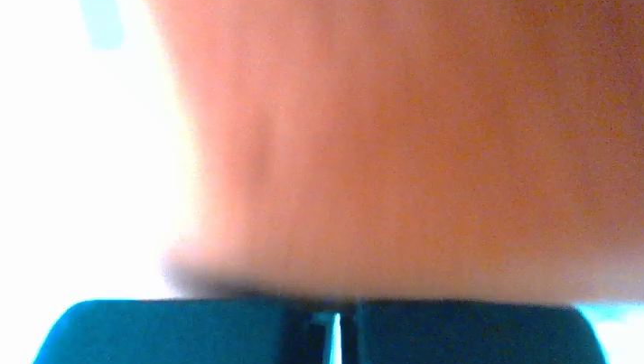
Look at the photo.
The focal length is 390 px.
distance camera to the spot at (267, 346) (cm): 3.3
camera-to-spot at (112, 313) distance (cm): 3.5
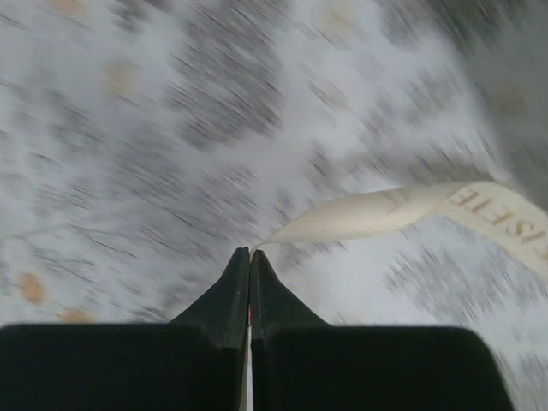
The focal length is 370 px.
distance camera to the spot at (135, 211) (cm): 18.5
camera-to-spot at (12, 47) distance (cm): 16.9
